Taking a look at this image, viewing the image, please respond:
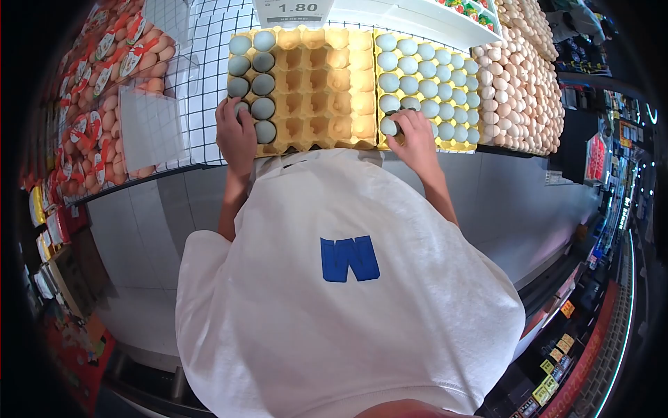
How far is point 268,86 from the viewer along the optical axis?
0.324 m

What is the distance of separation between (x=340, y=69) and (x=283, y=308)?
0.418 metres

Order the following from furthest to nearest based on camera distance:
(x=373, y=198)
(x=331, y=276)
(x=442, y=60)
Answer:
1. (x=442, y=60)
2. (x=373, y=198)
3. (x=331, y=276)

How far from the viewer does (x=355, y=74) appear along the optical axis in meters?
0.389

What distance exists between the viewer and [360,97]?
41.3cm

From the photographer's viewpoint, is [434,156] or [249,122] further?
[434,156]

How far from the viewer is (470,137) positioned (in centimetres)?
45.3

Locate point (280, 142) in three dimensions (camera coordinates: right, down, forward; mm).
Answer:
(-119, -133, 370)

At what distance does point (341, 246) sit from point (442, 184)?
26.3cm

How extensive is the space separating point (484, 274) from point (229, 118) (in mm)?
418

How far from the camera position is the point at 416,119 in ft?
1.152

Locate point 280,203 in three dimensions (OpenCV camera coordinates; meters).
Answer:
(-0.069, -0.011, 0.225)

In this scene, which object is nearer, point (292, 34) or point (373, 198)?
point (373, 198)

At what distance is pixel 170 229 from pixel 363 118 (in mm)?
1590

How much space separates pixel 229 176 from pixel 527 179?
2.733m

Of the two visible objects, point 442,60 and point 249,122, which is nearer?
point 249,122

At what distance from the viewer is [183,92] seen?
329 mm

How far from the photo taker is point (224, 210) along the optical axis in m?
0.350

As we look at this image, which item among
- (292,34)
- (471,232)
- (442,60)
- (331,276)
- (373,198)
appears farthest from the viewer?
(471,232)

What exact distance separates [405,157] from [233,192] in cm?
32.4

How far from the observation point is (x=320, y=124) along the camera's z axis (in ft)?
1.312

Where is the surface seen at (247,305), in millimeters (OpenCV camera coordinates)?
(-87, 83, 165)

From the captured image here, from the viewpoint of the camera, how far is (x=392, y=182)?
27.5cm
